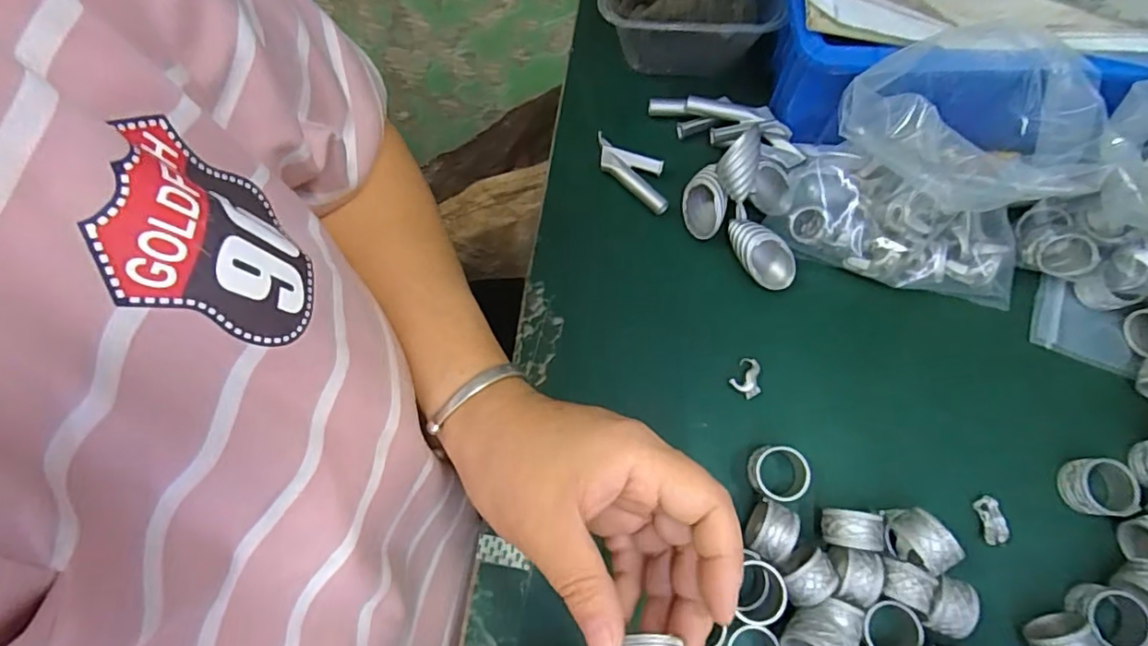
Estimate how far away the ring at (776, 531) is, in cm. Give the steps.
Endpoints: (789, 508), (762, 558)
Real size ≈ 2.8 cm
Size in the image = sqrt((789 - 762)^2 + (558 - 508)^2) = 57 px
Focal length ≈ 570 px
Distance = focal length * real size / size in the image = 570 * 2.8 / 57 = 28.0 cm
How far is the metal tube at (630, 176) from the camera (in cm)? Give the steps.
Endpoints: (599, 144), (667, 201)
Real size ≈ 5.5 cm
Size in the image = sqrt((667 - 599)^2 + (201 - 144)^2) = 89 px
Distance = focal length * real size / size in the image = 570 * 5.5 / 89 = 35.2 cm
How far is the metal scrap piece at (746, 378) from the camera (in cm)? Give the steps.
Endpoints: (746, 357), (746, 400)
Real size ≈ 2.4 cm
Size in the image = 400 - 357 = 43 px
Distance = focal length * real size / size in the image = 570 * 2.4 / 43 = 31.8 cm
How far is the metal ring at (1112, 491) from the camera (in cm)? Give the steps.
Endpoints: (1056, 487), (1141, 487)
Real size ≈ 4.3 cm
Size in the image = 1141 - 1056 = 85 px
Distance = focal length * real size / size in the image = 570 * 4.3 / 85 = 28.8 cm
